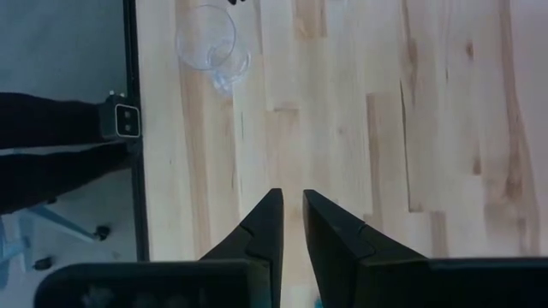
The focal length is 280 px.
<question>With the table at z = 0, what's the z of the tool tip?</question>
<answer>The drop is 26.4 cm.</answer>
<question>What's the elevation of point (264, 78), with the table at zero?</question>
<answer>Its height is 0.0 cm.</answer>
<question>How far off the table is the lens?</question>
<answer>It's 37.3 cm up.</answer>
